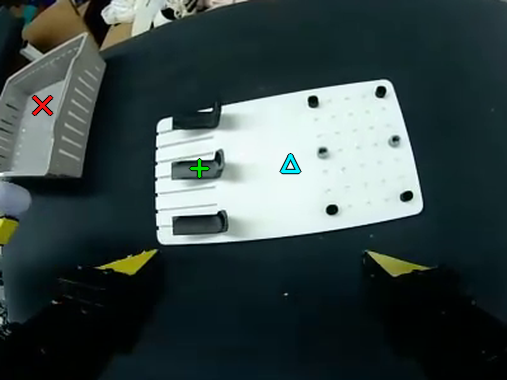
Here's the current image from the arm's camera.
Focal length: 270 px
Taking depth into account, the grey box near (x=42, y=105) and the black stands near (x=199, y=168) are forty-seven centimetres apart.
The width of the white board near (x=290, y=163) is sixteen centimetres.
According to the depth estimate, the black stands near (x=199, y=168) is twenty-eight centimetres from the camera.
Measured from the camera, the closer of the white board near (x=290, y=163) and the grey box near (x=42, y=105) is the white board.
